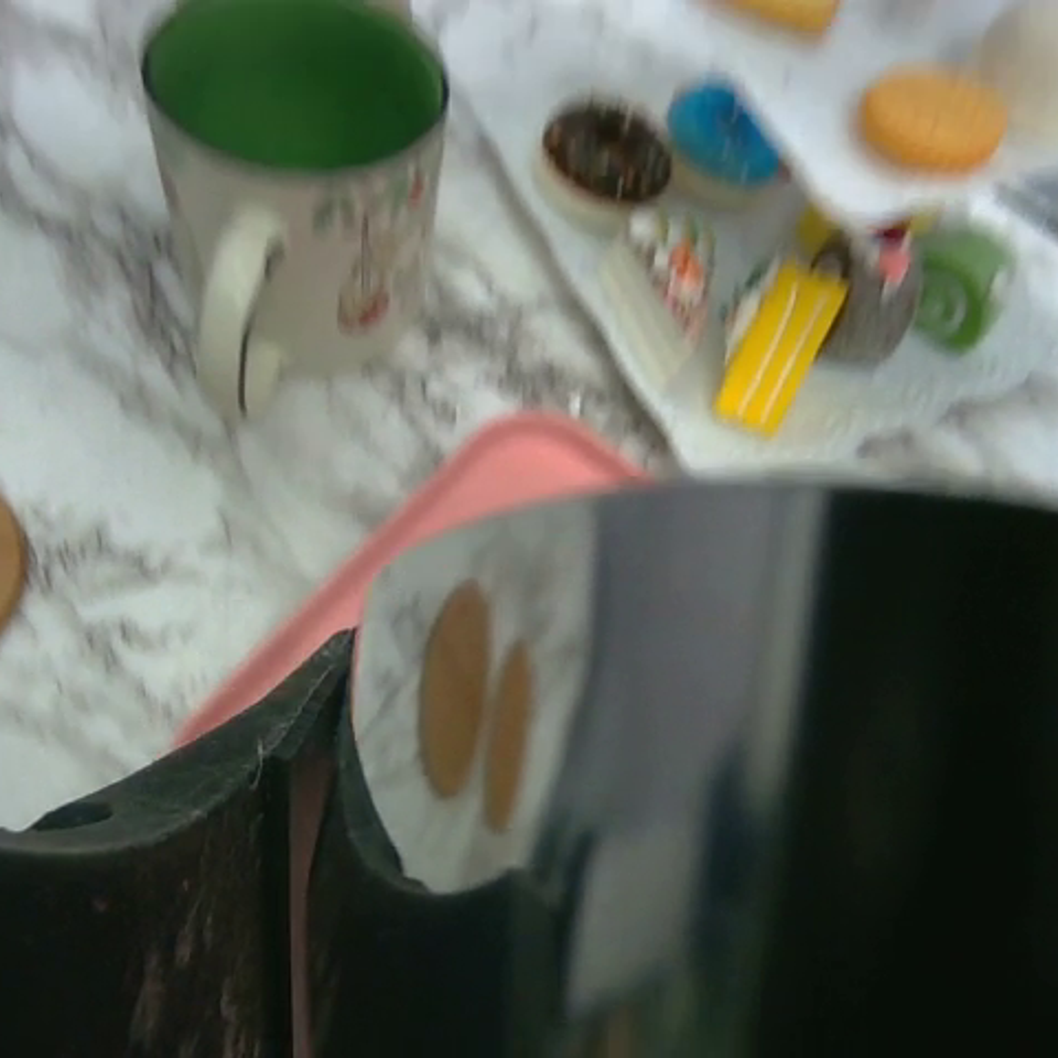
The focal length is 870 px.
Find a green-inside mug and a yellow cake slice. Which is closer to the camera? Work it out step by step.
Green-inside mug: pixel (296, 111), depth: about 33.9 cm
Yellow cake slice: pixel (774, 347), depth: about 38.2 cm
Depths: 33.9 < 38.2
Closer to the camera: green-inside mug
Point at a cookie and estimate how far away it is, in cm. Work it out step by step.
Position in the image: (926, 120)
Edge pixels: (861, 108), (1005, 129)
Size in the image = sqrt((1005 - 861)^2 + (129 - 108)^2) = 146 px
Actual size: about 5.0 cm
Depth = focal length * actual size / size in the image = 870 * 5.0 / 146 = 29.8 cm
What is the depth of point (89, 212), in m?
0.381
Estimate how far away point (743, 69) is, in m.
0.305
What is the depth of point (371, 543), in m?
0.330
